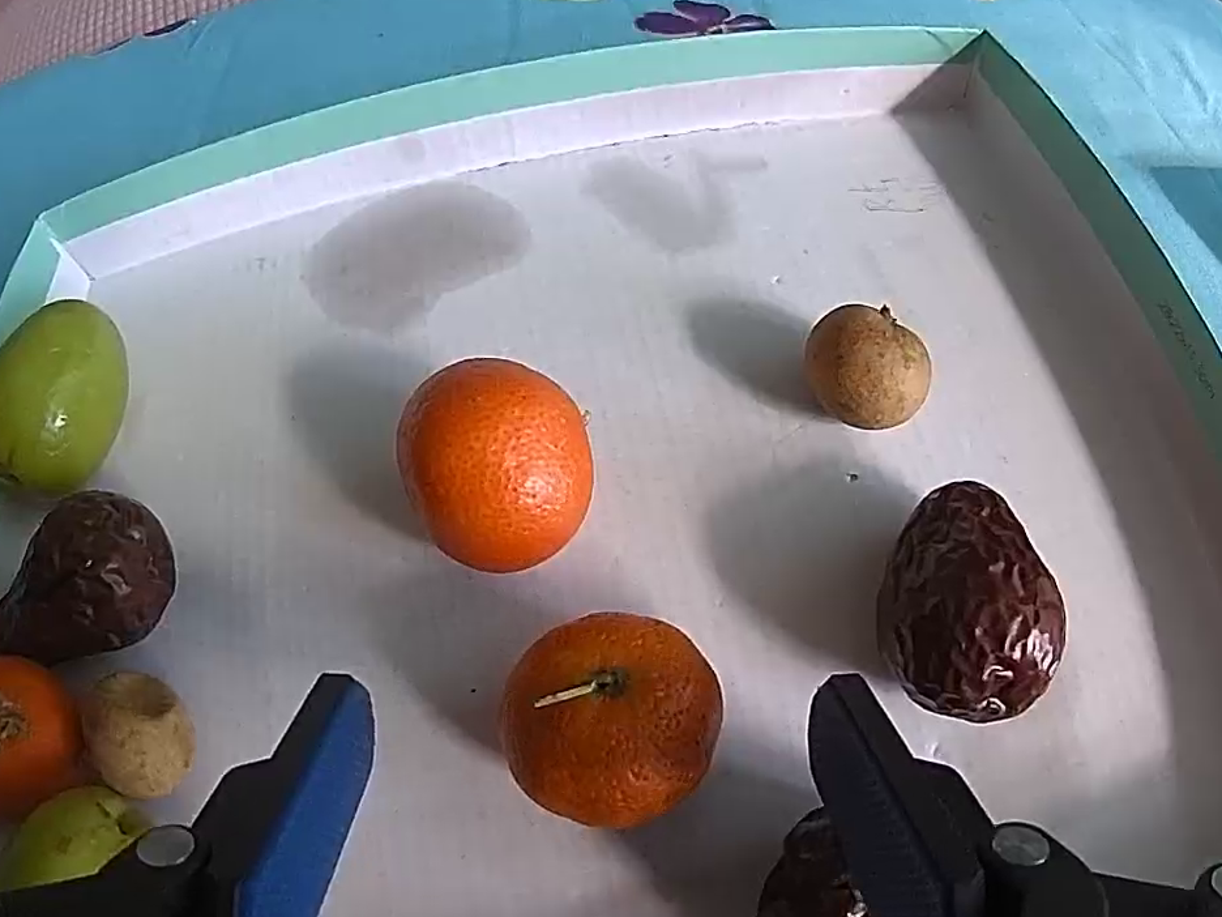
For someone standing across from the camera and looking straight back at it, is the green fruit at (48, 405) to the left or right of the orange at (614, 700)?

right

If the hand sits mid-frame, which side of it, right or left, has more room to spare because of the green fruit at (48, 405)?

right

